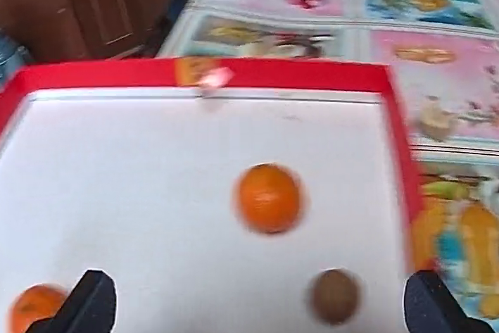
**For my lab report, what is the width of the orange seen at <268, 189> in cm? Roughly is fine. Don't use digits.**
three centimetres

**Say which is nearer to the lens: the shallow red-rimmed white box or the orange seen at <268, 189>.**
the orange

